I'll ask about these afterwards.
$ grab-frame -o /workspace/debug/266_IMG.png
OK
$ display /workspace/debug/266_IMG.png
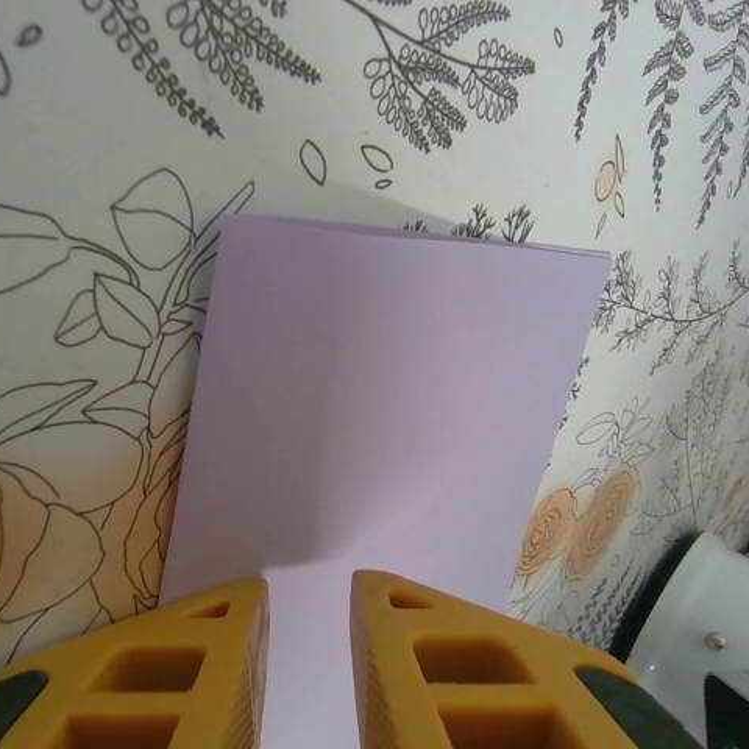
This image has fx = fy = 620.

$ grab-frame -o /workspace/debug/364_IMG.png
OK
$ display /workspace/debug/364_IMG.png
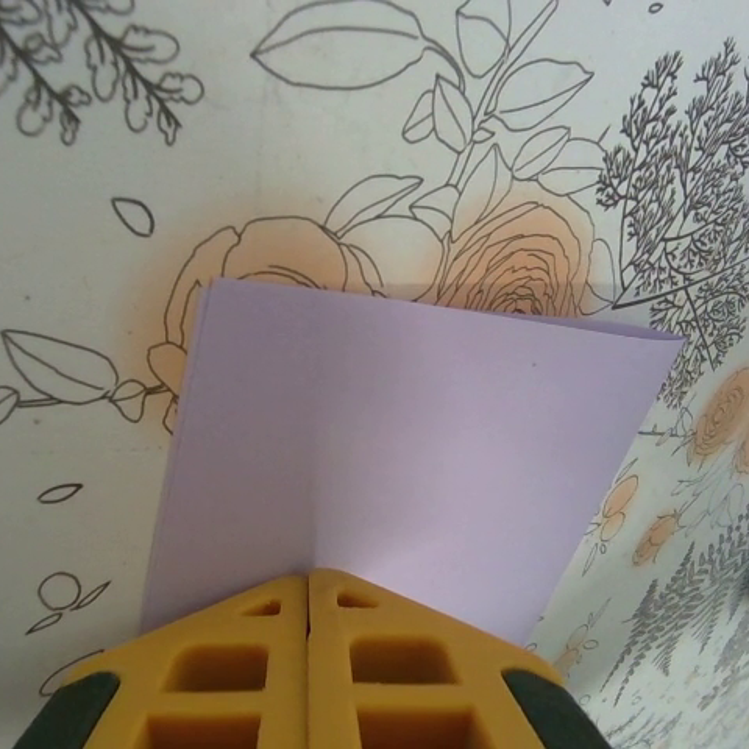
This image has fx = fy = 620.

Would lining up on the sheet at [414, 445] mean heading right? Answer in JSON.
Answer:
{"estimate": true}
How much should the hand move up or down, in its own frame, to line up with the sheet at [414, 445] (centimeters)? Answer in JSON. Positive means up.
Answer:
{"up_cm": 2.4}
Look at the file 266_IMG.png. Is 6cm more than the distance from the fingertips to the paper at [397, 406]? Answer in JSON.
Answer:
{"estimate": true}
